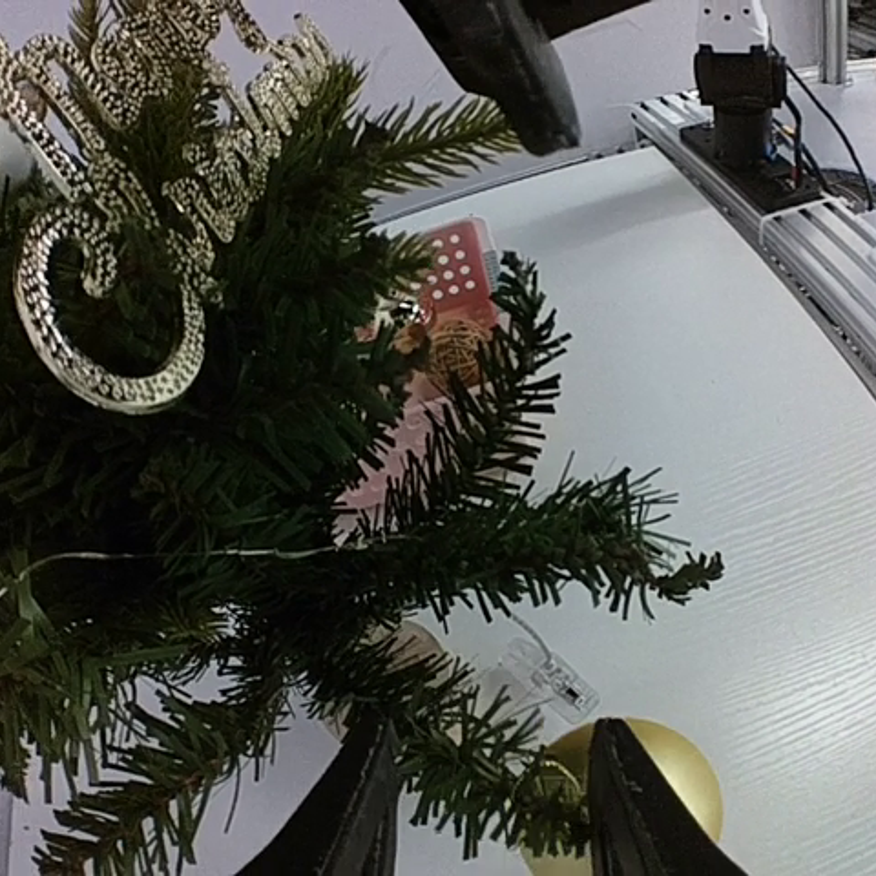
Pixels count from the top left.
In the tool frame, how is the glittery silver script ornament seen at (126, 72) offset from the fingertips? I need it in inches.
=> It's 2.4 in left, 4.2 in up and 1.4 in forward.
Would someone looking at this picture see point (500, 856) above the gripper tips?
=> No.
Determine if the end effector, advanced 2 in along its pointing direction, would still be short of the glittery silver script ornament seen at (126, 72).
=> No.
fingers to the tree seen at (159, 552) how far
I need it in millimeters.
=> Estimated at 65 mm.
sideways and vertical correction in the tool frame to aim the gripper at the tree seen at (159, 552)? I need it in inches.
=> In the end effector's frame, pointing the fingers straight at the tree seen at (159, 552) calls for a shift of 2.2 in left and 1.1 in up.
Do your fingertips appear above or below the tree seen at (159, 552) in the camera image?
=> In the camera image, the fingertips are below the tree seen at (159, 552).
